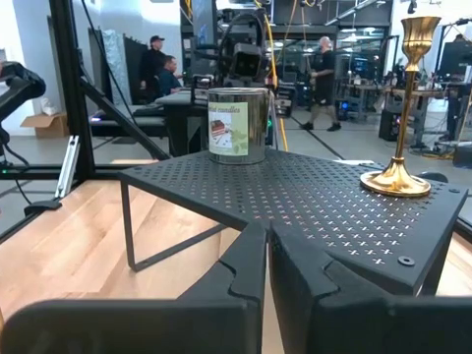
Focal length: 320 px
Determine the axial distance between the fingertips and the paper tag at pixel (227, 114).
The paper tag at pixel (227, 114) is 29.6 centimeters ahead.
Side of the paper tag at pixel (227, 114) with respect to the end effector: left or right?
It's left for the paper tag at pixel (227, 114).
